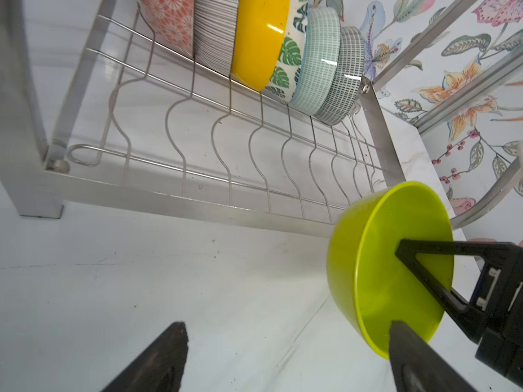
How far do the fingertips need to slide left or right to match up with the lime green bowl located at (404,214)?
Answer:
9.6 cm to the right, more or less.
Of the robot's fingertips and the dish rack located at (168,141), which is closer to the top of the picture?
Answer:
The dish rack located at (168,141) is nearer the top of the picture than the robot's fingertips.
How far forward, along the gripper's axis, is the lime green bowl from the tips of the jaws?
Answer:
Around 11.4 cm forward.
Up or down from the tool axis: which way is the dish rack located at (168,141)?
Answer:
You'd move up.
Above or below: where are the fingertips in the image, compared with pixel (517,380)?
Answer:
In the image, the fingertips are above pixel (517,380).
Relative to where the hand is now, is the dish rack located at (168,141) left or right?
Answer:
Easy: left.
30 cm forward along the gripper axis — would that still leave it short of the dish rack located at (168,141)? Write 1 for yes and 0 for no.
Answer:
0
